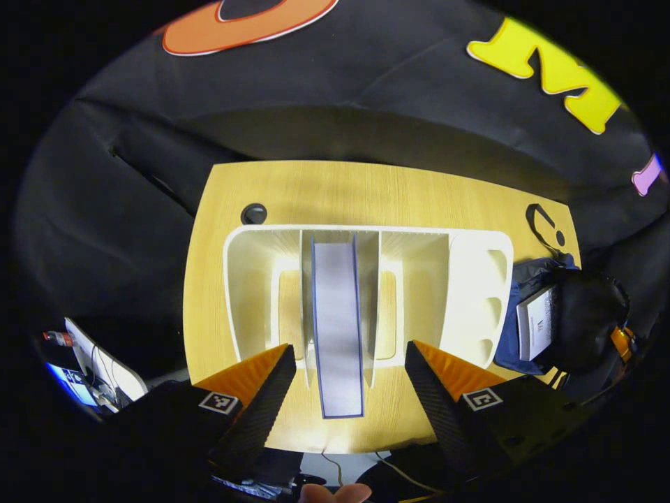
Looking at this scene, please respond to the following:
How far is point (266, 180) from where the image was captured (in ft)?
1.37

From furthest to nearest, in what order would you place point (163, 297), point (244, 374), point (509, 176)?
1. point (163, 297)
2. point (509, 176)
3. point (244, 374)

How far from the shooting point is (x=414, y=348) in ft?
0.42

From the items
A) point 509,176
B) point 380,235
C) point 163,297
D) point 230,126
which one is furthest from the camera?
point 163,297

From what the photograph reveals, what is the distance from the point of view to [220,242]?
383mm

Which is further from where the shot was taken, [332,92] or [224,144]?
[224,144]

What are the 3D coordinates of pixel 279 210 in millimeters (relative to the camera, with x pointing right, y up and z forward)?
(-104, 86, 402)

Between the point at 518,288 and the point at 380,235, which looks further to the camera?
the point at 518,288

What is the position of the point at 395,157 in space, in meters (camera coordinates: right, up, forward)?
(0.123, 0.226, 0.420)

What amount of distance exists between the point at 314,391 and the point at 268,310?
19.0 centimetres

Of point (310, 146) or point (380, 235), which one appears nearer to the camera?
point (380, 235)

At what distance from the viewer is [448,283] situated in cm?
21.4

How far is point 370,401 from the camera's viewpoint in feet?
1.06

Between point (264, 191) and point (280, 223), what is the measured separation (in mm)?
88

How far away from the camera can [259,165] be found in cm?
42.8

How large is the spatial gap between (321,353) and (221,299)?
11.78 inches

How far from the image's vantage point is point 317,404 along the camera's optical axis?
0.32m

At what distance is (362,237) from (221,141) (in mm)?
391

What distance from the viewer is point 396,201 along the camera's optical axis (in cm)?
42.3

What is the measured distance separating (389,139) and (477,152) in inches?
7.40

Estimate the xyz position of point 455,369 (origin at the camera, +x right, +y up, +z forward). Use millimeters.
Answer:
(63, -72, 92)

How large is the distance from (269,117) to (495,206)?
542 mm

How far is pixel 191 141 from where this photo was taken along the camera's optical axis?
1.180 ft
